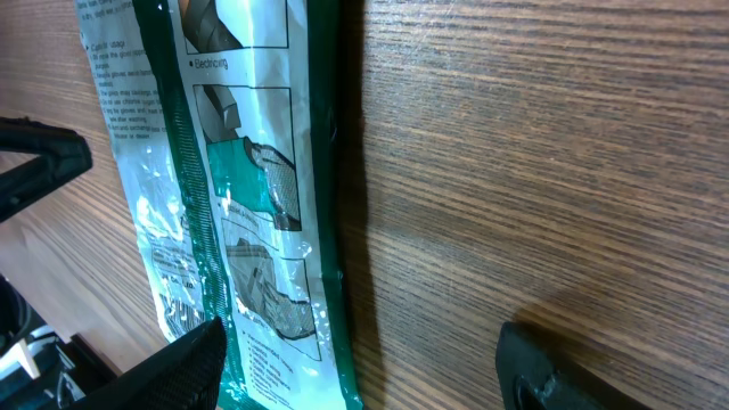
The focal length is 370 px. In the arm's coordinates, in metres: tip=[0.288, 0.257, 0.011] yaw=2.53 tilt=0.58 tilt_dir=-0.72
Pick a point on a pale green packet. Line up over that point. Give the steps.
Pale green packet: pixel (213, 67)
Spot straight below the gripper: (402, 294)
Error right in the picture ≈ -0.055 m
Error up in the picture ≈ 0.065 m
Picture right, in the arm's axes = (cos(yaw), sin(yaw)) = (cos(2.53), sin(2.53)) = (-0.819, 0.574)
Picture up, in the arm's axes = (-sin(yaw), cos(yaw)) = (-0.574, -0.819)
Move = error right × picture right + error up × picture up = -0.055 × (-0.819, 0.574) + 0.065 × (-0.574, -0.819) = (0.008, -0.085) m
New position = tip + move = (0.288, 0.257) + (0.008, -0.085) = (0.296, 0.172) m
Distance to move = √(0.008² + (-0.085)²) = 0.085 m
Already lined up (within 0.02 m)? 0.085 ≥ 0.02, so no
